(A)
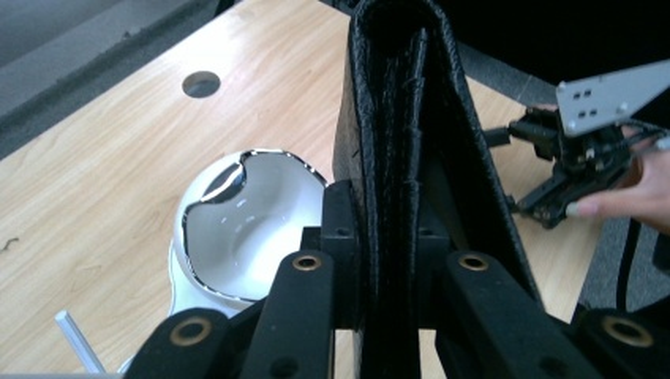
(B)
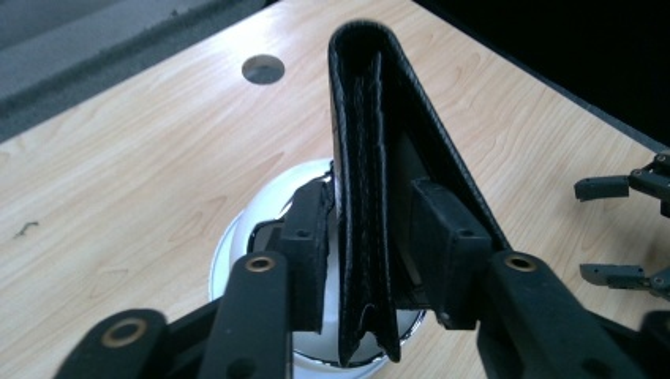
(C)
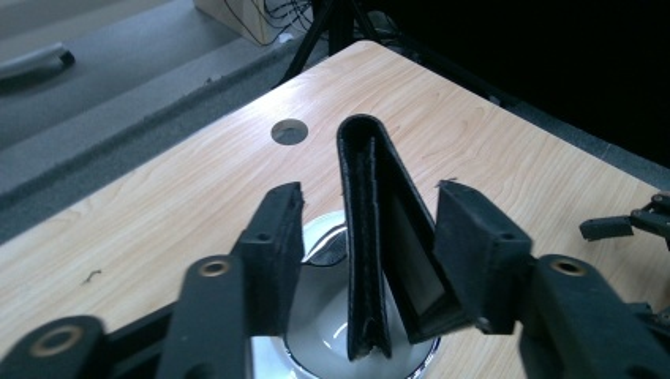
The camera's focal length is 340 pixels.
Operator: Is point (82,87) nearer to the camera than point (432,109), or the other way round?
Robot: point (432,109)
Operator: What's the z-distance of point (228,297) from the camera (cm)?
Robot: 6.0 centimetres
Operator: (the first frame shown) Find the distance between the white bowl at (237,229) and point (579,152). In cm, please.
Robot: 32.1 centimetres
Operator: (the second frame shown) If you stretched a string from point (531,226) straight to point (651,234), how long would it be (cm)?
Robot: 12.6 centimetres
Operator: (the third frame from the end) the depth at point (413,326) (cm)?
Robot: 7.6 centimetres
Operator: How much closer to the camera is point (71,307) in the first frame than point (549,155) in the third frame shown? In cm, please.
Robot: 12.4 centimetres
